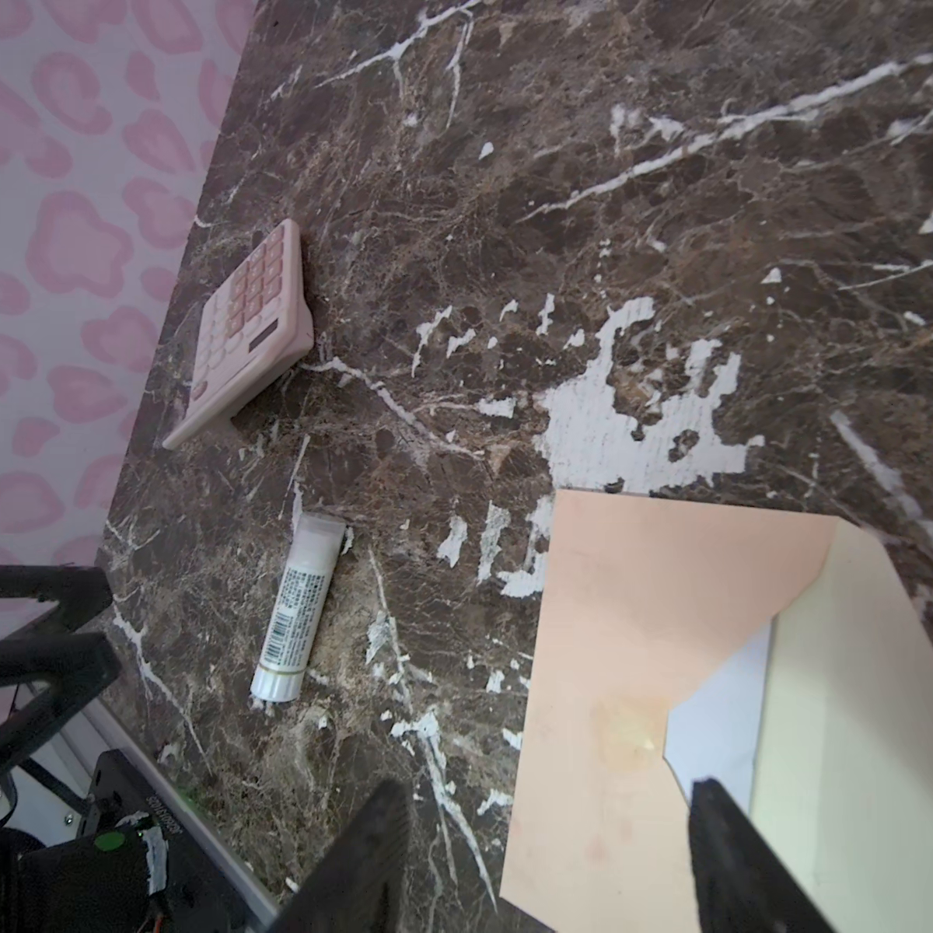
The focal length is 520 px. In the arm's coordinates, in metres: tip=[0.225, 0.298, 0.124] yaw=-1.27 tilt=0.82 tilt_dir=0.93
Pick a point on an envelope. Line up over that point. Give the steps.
Envelope: at (727, 616)
Where the gripper would land: (706, 662)
Offset right in the picture ≈ 0.008 m
Offset up in the picture ≈ 0.015 m
Picture right, in the arm's axes = (cos(yaw), sin(yaw)) = (cos(-1.27), sin(-1.27)) = (0.296, -0.955)
Picture up, in the arm's axes = (-sin(yaw), cos(yaw)) = (0.955, 0.296)
Move = offset right · picture right + offset up · picture up = 0.008 · (0.296, -0.955) + 0.015 · (0.955, 0.296) = (0.017, -0.003) m
Goal = tip + move = (0.225, 0.298) + (0.017, -0.003) = (0.242, 0.295) m
Length of the move = √(0.017² + (-0.003)²) = 0.017 m
Lined up to begin with (within 0.02 m)? 0.017 < 0.02, so yes
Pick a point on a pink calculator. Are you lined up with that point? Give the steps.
Pink calculator: at (255, 325)
Where the gripper would land: (706, 662)
Offset right in the picture ≈ -0.291 m
Offset up in the picture ≈ 0.186 m
Picture right, in the arm's axes = (cos(yaw), sin(yaw)) = (cos(-1.27), sin(-1.27)) = (0.296, -0.955)
Picture up, in the arm's axes = (-sin(yaw), cos(yaw)) = (0.955, 0.296)
Move = offset right · picture right + offset up · picture up = -0.291 · (0.296, -0.955) + 0.186 · (0.955, 0.296) = (0.091, 0.333) m
Goal = tip + move = (0.225, 0.298) + (0.091, 0.333) = (0.316, 0.631) m
Length of the move = √(0.091² + 0.333²) = 0.345 m
Lined up (within 0.02 m)? 0.345 ≥ 0.02, so no
